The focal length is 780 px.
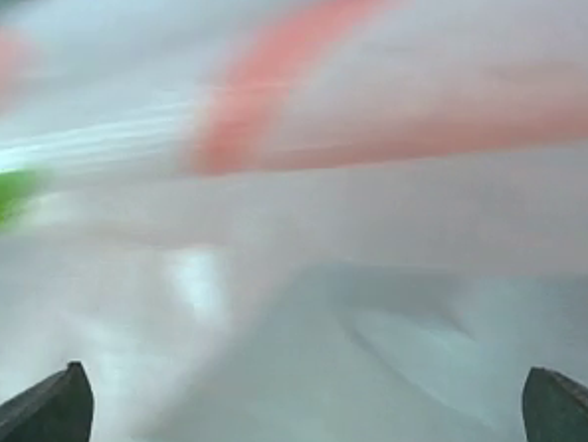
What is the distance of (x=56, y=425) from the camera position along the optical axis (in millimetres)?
130

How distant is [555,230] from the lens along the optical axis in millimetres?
273

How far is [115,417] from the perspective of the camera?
377 mm

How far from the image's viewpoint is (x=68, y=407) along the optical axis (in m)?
0.136

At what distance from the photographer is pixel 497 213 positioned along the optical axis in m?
0.284

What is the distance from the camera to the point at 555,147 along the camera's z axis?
26.9 centimetres
